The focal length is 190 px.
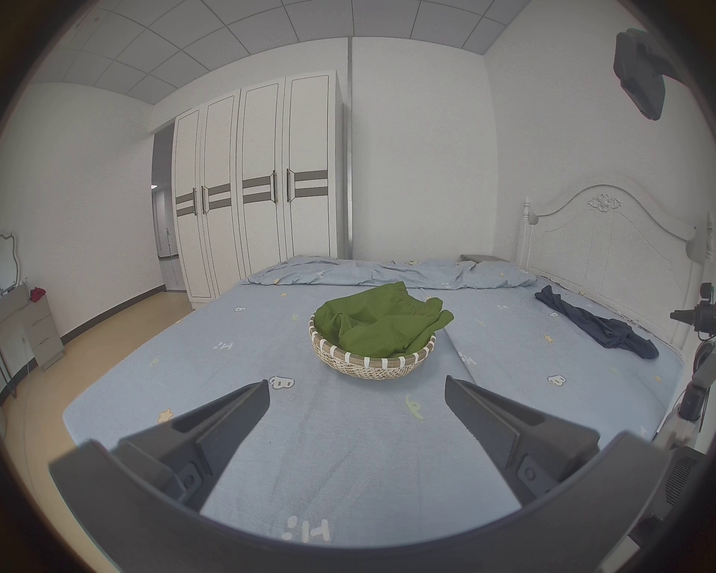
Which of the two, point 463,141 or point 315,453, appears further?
point 463,141

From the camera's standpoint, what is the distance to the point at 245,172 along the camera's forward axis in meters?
1.24

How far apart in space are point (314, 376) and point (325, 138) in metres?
1.47

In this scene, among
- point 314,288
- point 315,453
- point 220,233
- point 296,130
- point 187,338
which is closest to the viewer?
point 315,453

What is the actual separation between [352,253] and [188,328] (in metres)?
1.60

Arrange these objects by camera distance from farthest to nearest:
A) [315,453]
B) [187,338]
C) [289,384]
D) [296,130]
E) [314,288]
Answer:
[296,130] > [314,288] > [187,338] > [289,384] > [315,453]

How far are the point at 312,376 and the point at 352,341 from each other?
0.398 ft

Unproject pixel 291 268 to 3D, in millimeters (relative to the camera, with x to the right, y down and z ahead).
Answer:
(-374, -105, 1053)

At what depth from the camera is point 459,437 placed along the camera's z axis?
0.22 m

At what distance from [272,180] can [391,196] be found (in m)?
1.08

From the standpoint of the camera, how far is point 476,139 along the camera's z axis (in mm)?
1498

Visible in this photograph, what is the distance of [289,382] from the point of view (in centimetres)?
34.3

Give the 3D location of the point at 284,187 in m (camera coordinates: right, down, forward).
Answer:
(-0.540, -0.736, 1.277)

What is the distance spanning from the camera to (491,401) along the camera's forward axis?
60mm

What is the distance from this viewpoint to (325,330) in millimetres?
406

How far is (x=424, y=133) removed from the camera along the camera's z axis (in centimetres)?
152.8

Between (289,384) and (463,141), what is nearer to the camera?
(289,384)

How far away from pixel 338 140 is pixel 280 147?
1.491ft

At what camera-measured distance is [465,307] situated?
672 millimetres

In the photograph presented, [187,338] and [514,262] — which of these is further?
[514,262]

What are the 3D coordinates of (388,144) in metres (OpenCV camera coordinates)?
(0.295, -1.368, 1.583)

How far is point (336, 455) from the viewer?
0.21 metres

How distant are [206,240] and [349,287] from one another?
4.827 feet
